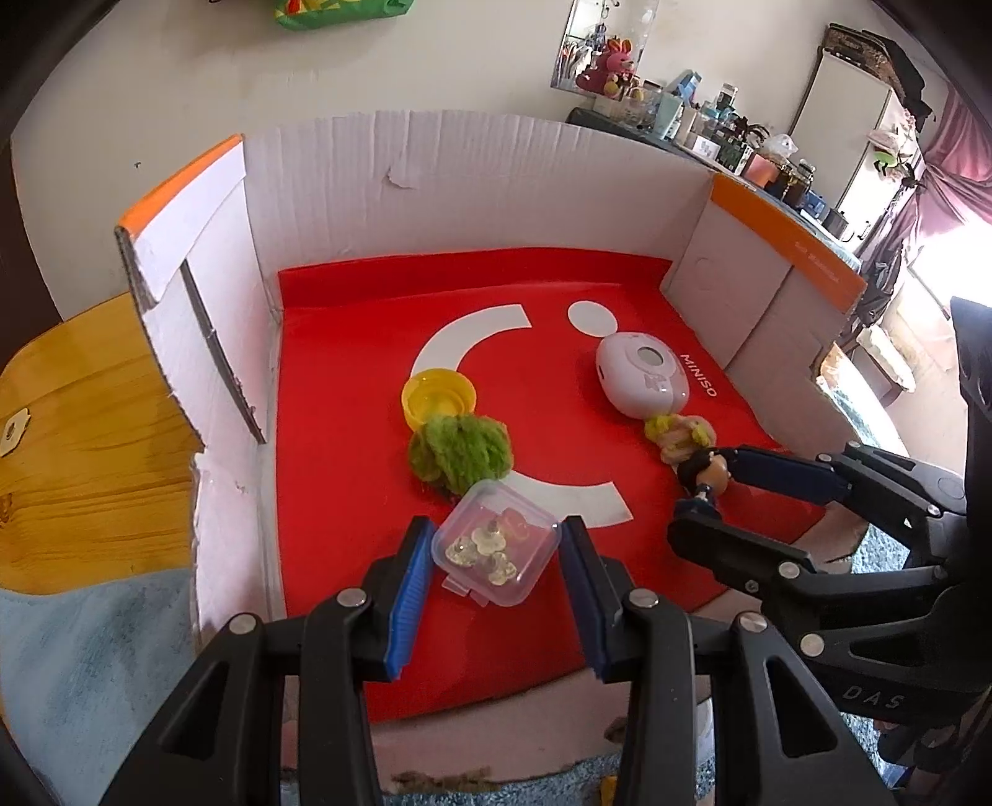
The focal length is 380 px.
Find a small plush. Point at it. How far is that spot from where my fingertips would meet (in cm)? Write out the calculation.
Where the fingertips would meet: pixel (496, 528), depth ≈ 13.1 cm
Small plush: pixel (459, 451), depth ≈ 12.6 cm
Ahead = object depth - fingertip depth = 12.6 - 13.1 = -0.5 cm
Right of the fingertips ≈ -1.2 cm
Down from the fingertips ≈ -2.7 cm
Distance = sqrt(ahead^2 + right^2 + down^2) = sqrt((-0.5)^2 + (-1.2)^2 + (-2.7)^2) = 3.0 cm
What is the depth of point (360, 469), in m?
0.142
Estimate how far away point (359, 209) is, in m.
0.156
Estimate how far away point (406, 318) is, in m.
0.194
